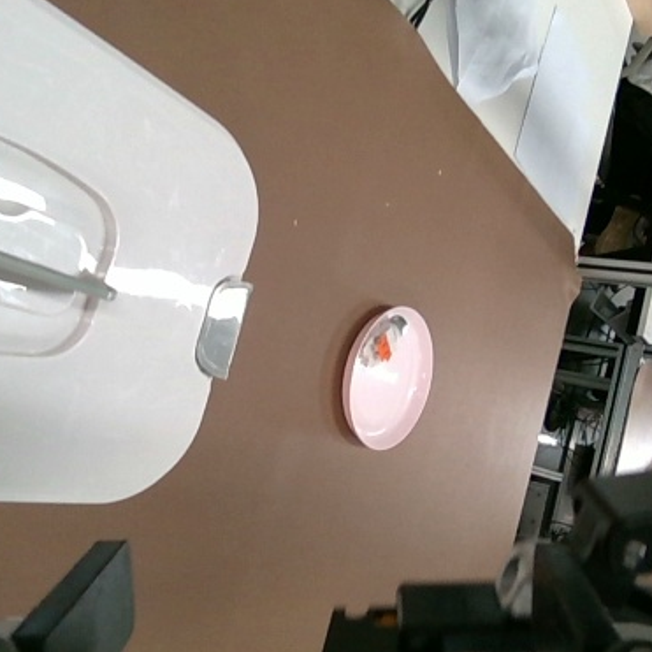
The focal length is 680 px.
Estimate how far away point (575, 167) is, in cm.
132.4
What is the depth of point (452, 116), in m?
0.920
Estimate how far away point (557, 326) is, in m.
1.358
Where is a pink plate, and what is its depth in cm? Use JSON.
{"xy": [387, 385], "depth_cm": 85.6}
